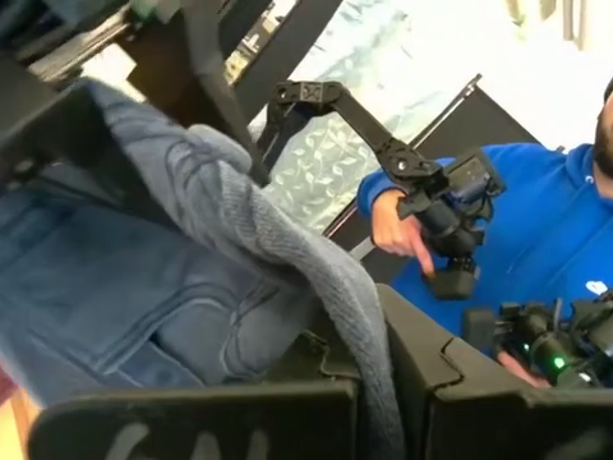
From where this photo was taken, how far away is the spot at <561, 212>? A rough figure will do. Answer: 70 centimetres
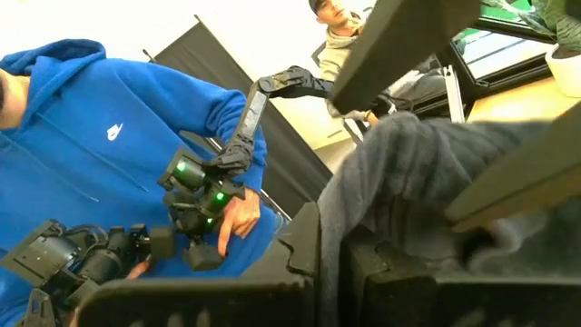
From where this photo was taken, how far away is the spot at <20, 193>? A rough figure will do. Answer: 59 centimetres
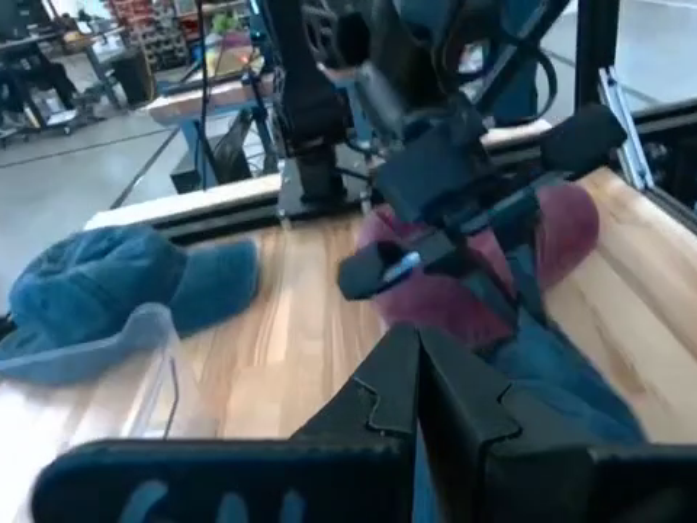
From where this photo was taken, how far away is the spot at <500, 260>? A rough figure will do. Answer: 30 centimetres
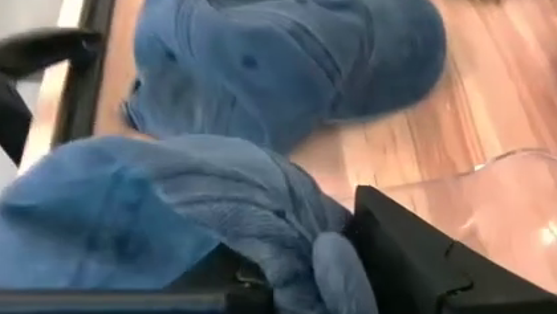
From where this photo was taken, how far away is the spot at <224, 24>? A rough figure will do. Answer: 27 centimetres
